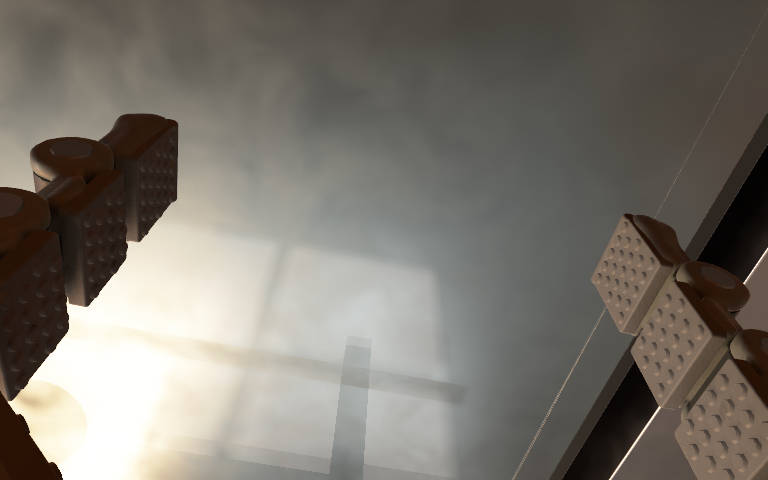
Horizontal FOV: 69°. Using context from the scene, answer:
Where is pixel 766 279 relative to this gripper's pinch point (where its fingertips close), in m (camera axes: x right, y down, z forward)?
(0.252, 0.036, 0.226)

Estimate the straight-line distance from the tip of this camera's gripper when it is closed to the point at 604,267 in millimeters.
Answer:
58

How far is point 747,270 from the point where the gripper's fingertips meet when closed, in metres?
0.333

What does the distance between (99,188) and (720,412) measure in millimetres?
122

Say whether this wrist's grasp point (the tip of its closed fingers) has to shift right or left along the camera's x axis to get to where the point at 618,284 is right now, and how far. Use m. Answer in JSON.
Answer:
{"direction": "right", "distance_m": 0.056}

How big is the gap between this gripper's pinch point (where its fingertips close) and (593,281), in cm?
5.9

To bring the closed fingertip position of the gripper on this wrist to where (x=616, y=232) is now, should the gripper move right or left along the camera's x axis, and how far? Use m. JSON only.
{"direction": "right", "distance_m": 0.058}

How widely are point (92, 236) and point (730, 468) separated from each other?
0.398 feet

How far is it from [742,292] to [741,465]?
4.2 centimetres

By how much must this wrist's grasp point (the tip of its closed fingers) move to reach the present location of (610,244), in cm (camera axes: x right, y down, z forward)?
(5.7, 1.1, 0.2)

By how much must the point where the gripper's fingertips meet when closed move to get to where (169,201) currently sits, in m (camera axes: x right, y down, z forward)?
(-0.059, 0.000, -0.005)

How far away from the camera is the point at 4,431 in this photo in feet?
0.202

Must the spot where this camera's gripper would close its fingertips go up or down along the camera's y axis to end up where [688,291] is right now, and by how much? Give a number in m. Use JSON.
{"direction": "down", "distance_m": 0.020}

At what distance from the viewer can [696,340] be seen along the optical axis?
112mm

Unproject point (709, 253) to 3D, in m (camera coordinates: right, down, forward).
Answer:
(0.243, 0.010, 0.419)

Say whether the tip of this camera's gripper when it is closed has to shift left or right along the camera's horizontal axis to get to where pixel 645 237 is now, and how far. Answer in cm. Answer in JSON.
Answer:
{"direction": "right", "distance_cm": 6.0}

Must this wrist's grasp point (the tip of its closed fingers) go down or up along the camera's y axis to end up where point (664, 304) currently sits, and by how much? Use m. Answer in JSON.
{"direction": "down", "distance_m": 0.024}

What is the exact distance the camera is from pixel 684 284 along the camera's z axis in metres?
0.122

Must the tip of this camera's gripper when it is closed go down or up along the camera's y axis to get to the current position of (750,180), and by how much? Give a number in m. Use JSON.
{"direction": "up", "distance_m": 0.032}

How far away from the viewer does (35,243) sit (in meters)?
0.089
